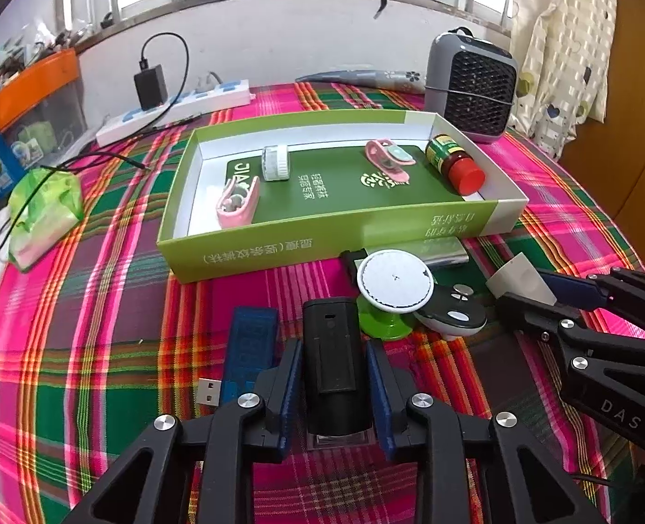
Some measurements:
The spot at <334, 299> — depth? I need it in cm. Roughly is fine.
about 12 cm
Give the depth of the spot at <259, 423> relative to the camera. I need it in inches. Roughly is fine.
about 3 in
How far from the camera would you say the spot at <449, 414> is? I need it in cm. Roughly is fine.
about 7 cm
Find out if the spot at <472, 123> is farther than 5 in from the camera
yep
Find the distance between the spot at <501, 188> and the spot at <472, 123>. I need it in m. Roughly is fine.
about 0.13 m
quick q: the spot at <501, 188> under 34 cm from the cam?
yep
